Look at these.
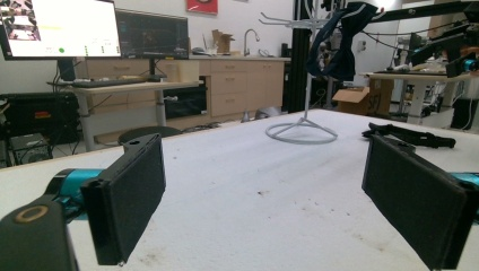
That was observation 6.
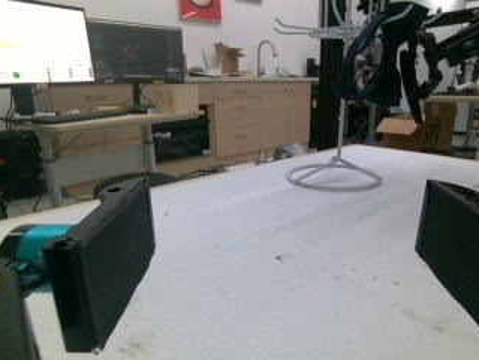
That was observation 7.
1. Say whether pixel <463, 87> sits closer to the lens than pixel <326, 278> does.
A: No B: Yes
A
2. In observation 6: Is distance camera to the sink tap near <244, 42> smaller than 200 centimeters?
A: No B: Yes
A
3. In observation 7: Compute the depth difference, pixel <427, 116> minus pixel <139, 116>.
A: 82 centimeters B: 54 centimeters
B
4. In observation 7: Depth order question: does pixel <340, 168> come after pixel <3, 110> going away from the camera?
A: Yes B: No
B
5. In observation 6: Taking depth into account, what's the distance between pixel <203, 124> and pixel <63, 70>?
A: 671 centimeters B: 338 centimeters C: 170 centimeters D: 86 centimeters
C
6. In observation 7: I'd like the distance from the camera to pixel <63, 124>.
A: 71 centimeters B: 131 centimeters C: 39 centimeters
B
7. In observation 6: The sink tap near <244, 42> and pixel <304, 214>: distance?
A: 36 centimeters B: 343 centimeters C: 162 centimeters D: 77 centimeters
B
